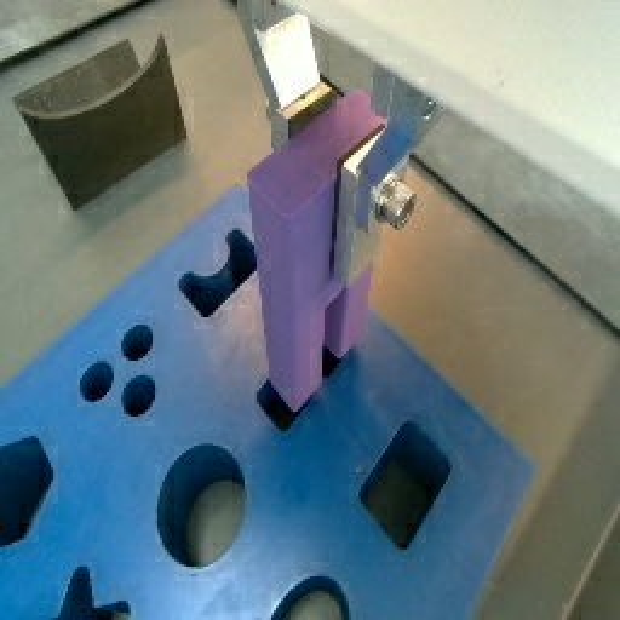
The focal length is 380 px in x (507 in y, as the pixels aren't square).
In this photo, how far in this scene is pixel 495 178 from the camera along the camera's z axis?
31.5 centimetres

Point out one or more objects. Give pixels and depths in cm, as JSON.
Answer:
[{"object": "board", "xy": [291, 485], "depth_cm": 18.4}, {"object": "block", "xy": [316, 243], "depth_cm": 13.0}]

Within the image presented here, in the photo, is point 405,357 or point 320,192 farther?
point 405,357

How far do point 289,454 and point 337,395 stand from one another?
0.114 feet

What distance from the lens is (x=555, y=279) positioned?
0.961ft

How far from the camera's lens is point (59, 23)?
0.46 meters

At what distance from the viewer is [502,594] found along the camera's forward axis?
0.672 feet

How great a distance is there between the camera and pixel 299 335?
0.504 ft

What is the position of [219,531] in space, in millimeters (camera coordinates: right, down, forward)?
(-49, 96, 221)

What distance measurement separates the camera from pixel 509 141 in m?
0.06

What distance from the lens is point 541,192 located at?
29.6cm

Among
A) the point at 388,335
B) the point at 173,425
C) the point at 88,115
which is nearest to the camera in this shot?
the point at 173,425

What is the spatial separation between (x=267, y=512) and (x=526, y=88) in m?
0.16

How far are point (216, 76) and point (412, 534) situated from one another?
1.317 feet

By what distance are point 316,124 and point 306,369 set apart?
82 mm

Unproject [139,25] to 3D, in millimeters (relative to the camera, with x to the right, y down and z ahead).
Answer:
(-210, -277, 482)

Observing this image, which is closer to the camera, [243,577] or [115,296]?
[243,577]

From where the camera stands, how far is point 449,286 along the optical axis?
0.29 metres
